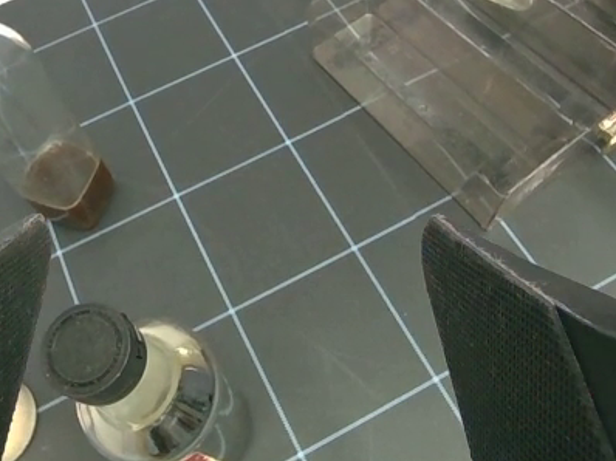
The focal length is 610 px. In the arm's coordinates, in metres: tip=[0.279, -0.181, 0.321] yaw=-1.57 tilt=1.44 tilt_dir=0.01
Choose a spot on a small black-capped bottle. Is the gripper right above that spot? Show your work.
Small black-capped bottle: at (157, 404)
Where the gripper would land: (292, 428)
Offset right in the picture ≈ -0.044 m
Offset up in the picture ≈ -0.019 m (as if seen from straight overhead; perspective puts the point's pixel above the landing spot)
Picture right, in the arm's axes = (cos(yaw), sin(yaw)) = (cos(-1.57), sin(-1.57)) = (0.001, -1.000)
Picture up, in the arm's axes = (-sin(yaw), cos(yaw)) = (1.000, 0.001)
Move = offset right · picture right + offset up · picture up = -0.044 · (0.001, -1.000) + (-0.019) · (1.000, 0.001) = (-0.019, 0.044) m
Goal = tip + move = (0.279, -0.181) + (-0.019, 0.044) = (0.260, -0.137) m
Length of the move = √((-0.019)² + 0.044²) = 0.048 m
Lined up (within 0.02 m)? 0.048 ≥ 0.02, so no
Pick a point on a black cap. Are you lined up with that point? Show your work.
Black cap: at (95, 347)
Where the gripper would land: (292, 428)
Offset right in the picture ≈ -0.053 m
Offset up in the picture ≈ -0.010 m (as if seen from straight overhead; perspective puts the point's pixel above the landing spot)
Picture right, in the arm's axes = (cos(yaw), sin(yaw)) = (cos(-1.57), sin(-1.57)) = (0.001, -1.000)
Picture up, in the arm's axes = (-sin(yaw), cos(yaw)) = (1.000, 0.001)
Move = offset right · picture right + offset up · picture up = -0.053 · (0.001, -1.000) + (-0.010) · (1.000, 0.001) = (-0.010, 0.053) m
Goal = tip + move = (0.279, -0.181) + (-0.010, 0.053) = (0.269, -0.128) m
Length of the move = √((-0.010)² + 0.053²) = 0.054 m
Lined up (within 0.02 m)? 0.054 ≥ 0.02, so no
